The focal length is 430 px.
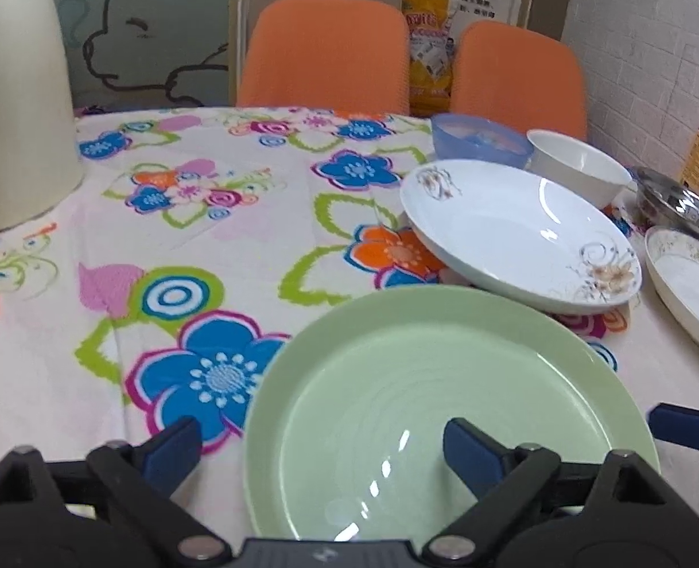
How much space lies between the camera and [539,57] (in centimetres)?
87.1

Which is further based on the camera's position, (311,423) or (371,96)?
(371,96)

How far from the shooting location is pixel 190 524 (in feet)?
0.20

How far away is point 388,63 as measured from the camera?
83.4 centimetres

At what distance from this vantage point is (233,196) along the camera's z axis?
0.32m

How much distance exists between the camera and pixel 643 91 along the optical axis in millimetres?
837

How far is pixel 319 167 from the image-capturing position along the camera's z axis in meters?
0.37

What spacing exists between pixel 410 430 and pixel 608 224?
25.2 centimetres

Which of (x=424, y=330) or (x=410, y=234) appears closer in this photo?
(x=424, y=330)

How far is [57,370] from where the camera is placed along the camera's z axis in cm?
17.7

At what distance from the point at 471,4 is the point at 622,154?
2.265ft

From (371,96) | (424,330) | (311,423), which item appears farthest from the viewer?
(371,96)

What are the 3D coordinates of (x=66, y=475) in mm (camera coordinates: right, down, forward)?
(-62, 41, 72)

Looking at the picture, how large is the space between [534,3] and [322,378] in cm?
154.5

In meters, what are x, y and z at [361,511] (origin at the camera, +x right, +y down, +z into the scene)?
(0.005, 0.081, 0.138)

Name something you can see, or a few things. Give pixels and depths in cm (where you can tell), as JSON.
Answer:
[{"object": "white bowl", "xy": [580, 167]}, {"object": "pale green plate", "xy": [431, 374], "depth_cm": 18.7}, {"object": "cream jug", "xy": [0, 110], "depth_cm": 21.5}, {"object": "shiny bowl", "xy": [683, 205], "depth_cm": 38.6}, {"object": "blue bowl", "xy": [480, 139]}, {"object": "white floral plate", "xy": [517, 230], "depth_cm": 32.8}]

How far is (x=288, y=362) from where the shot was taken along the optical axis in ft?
0.56

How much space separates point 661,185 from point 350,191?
38.0 cm
